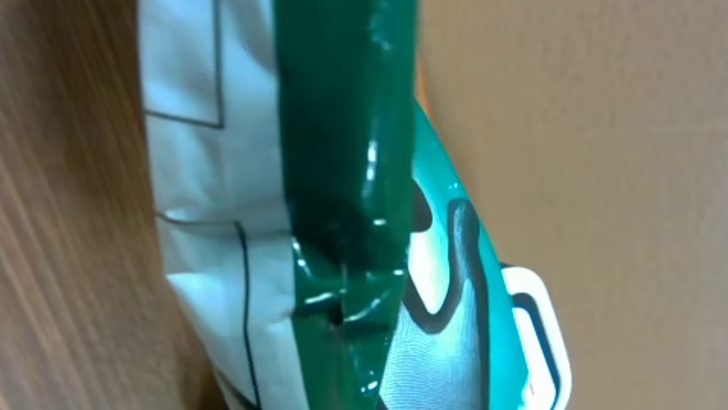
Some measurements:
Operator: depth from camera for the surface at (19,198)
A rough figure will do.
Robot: roughly 14 centimetres
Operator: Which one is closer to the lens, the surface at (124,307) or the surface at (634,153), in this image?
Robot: the surface at (124,307)
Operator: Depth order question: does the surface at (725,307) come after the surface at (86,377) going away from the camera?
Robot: yes
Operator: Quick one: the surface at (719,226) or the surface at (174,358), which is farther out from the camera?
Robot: the surface at (719,226)
